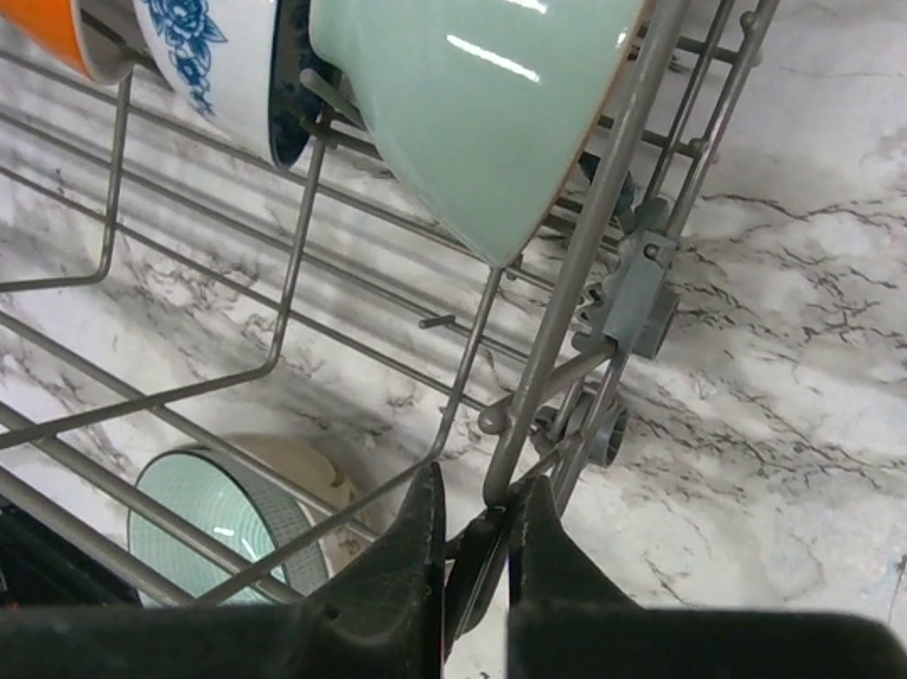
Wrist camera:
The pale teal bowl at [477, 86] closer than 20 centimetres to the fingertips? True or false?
True

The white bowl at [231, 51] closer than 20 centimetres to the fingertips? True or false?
True

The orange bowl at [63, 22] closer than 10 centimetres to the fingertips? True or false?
False

